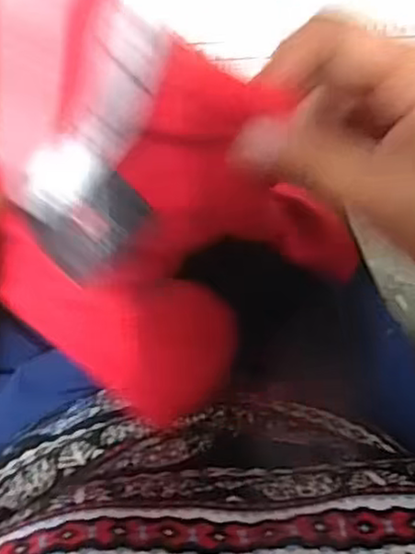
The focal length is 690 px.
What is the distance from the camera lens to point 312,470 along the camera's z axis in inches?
11.87

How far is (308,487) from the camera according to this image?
27.9 cm

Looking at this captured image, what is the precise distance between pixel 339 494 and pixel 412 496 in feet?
0.09

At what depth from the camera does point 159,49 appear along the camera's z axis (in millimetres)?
172

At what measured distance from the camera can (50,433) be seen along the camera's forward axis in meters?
0.41

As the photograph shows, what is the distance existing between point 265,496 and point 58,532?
82 millimetres

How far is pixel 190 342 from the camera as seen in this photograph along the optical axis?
0.34m

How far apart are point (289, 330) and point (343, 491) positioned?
773 millimetres

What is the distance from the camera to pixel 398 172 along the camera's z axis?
9.35 inches

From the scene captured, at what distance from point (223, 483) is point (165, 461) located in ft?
0.15

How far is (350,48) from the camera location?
0.743 ft

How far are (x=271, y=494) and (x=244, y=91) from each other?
0.510ft

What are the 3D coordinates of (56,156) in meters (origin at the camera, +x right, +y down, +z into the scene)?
(-0.047, -0.037, 0.212)

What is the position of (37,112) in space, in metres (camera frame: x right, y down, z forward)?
(-0.045, -0.043, 0.179)

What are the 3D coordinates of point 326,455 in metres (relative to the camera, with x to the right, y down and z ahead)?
(0.056, 0.085, 0.331)

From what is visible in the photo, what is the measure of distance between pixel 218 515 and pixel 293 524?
2.8 cm

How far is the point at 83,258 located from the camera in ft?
0.73
